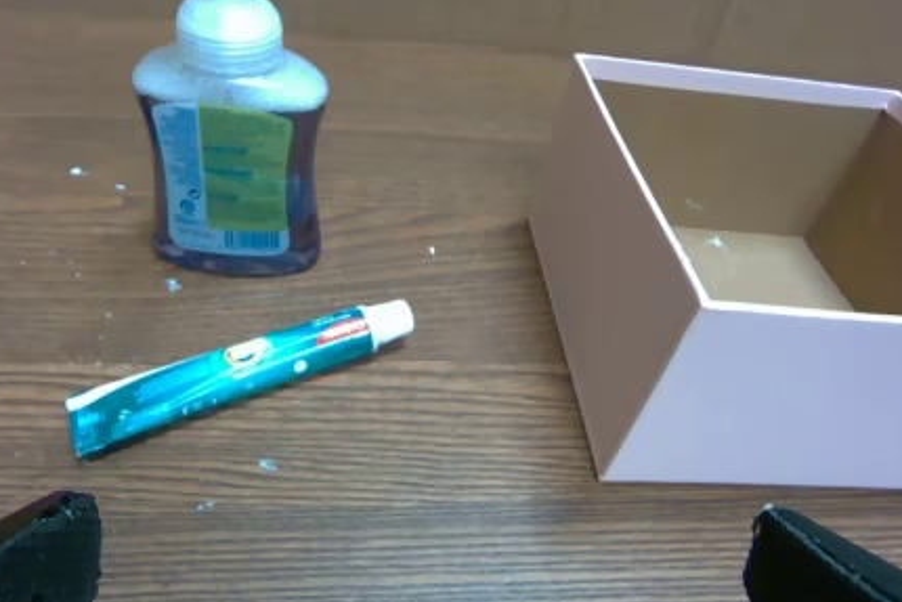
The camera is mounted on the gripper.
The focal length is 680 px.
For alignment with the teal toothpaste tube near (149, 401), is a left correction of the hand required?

Yes

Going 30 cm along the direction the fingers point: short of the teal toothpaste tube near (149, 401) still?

No

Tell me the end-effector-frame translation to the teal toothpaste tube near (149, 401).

10.5 cm left, 8.4 cm down, 14.9 cm forward

